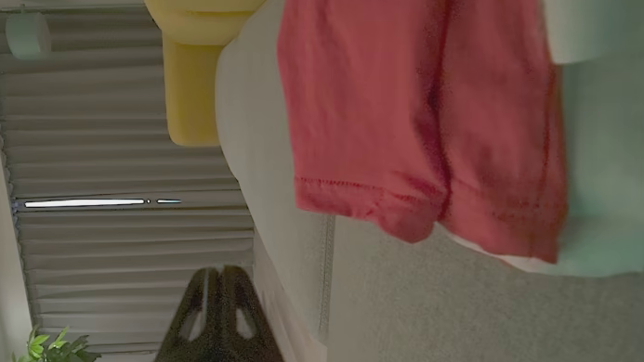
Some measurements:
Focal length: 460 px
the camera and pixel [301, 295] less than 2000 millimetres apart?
yes
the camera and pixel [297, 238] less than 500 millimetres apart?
no
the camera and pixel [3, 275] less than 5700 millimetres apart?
yes
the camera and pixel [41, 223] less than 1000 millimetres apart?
no
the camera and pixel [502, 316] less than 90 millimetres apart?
no
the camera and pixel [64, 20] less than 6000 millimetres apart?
yes
